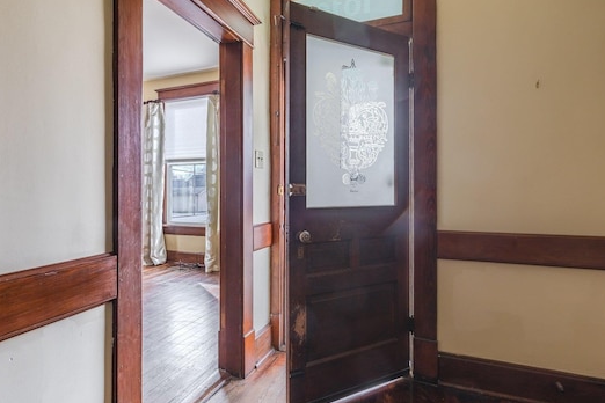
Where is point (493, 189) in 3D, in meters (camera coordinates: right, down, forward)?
(1.15, -0.08, 2.08)

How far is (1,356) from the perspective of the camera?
3.01 ft

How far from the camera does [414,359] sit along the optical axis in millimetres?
2206

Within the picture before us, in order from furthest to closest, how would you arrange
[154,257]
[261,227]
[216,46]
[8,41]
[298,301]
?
1. [154,257]
2. [216,46]
3. [261,227]
4. [298,301]
5. [8,41]

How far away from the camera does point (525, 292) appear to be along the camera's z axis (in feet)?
6.69

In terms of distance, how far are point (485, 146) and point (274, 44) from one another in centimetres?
165

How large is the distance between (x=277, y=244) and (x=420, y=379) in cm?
128

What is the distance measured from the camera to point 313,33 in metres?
1.83

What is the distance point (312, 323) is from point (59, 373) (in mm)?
1177

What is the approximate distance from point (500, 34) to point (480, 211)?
108 cm

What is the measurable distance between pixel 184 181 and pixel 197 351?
3347 mm

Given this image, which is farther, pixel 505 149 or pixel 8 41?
pixel 505 149

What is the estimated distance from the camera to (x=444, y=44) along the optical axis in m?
2.13

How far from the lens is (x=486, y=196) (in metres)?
2.09

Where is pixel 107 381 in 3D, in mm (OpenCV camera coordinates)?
(-742, 681, 1245)

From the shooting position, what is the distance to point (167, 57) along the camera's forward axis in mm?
4284

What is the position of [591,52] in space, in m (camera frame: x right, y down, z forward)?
(1.59, -0.83, 1.88)

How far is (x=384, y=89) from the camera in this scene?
2101 mm

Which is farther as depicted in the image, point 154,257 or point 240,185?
point 154,257

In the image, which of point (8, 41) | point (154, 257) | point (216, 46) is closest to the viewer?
point (8, 41)

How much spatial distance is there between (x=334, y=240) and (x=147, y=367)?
63.0 inches

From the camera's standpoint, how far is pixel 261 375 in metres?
2.20

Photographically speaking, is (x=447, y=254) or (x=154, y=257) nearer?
(x=447, y=254)
